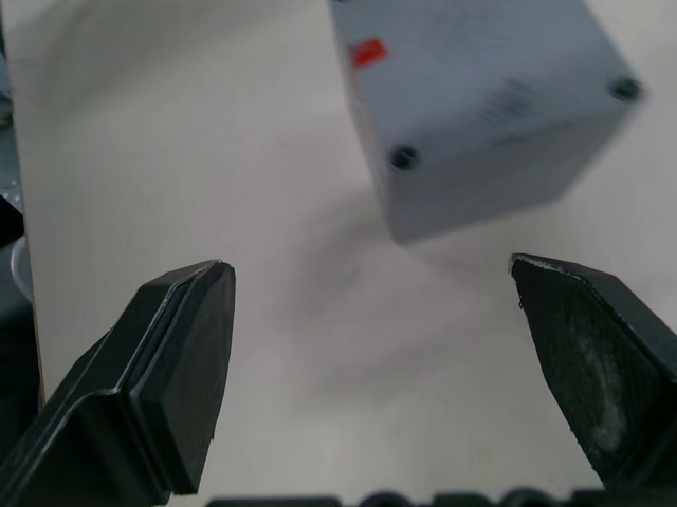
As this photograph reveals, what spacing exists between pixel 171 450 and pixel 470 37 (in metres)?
0.12

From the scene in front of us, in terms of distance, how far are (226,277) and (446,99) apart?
7.2 centimetres

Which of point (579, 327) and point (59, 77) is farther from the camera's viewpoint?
point (59, 77)

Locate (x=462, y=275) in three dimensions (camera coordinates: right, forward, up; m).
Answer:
(0.042, 0.141, -0.008)

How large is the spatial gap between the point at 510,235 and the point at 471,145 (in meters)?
0.05

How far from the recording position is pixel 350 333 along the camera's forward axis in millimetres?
142

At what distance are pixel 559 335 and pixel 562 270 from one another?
13 millimetres

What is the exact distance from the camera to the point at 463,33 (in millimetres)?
115

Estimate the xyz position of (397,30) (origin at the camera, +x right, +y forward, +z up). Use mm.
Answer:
(17, 120, 65)

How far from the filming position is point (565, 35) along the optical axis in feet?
0.36

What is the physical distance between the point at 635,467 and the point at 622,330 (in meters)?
0.02

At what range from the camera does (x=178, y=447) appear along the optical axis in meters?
0.06

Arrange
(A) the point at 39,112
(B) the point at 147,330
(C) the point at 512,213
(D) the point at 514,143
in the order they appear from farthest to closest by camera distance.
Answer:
(A) the point at 39,112 > (C) the point at 512,213 > (D) the point at 514,143 > (B) the point at 147,330

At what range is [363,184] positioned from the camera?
0.16 metres

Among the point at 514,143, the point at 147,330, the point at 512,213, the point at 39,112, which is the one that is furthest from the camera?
the point at 39,112

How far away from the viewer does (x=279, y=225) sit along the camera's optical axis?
0.525ft

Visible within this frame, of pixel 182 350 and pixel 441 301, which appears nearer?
pixel 182 350

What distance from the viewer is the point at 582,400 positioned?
7.4 cm

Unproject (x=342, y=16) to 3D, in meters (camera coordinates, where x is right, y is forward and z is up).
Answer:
(0.001, 0.126, 0.072)

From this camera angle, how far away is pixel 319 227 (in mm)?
157

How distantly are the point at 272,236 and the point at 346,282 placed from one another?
3.4 centimetres

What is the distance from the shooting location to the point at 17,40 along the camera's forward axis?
0.22 m
